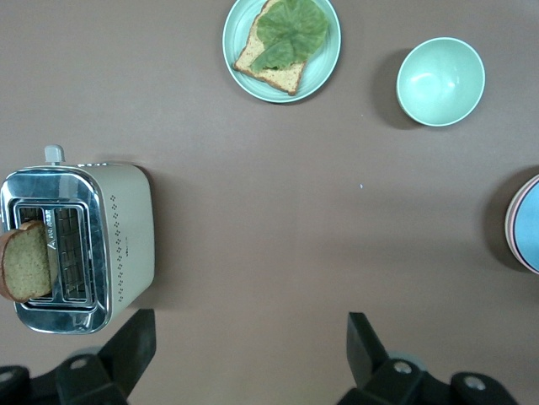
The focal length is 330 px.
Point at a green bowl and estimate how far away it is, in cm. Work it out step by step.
Position in the image: (440, 79)
Edge pixels: (440, 37), (440, 126)
Size in pixels = 126 - 37 = 89 px
Actual size ≈ 13.6 cm
Depth = focal length * actual size / size in pixels = 330 * 13.6 / 89 = 50.4 cm
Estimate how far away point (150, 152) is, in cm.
61.0
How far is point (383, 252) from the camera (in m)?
0.609
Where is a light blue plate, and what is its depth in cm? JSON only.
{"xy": [242, 14], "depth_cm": 55.2}
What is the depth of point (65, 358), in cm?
68.8
